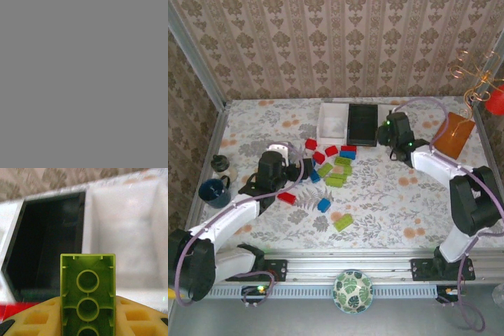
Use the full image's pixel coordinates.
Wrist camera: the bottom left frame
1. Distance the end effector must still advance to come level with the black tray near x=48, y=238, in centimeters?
Roughly 21.4 cm
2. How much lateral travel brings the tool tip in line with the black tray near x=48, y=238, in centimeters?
8.2 cm to the left
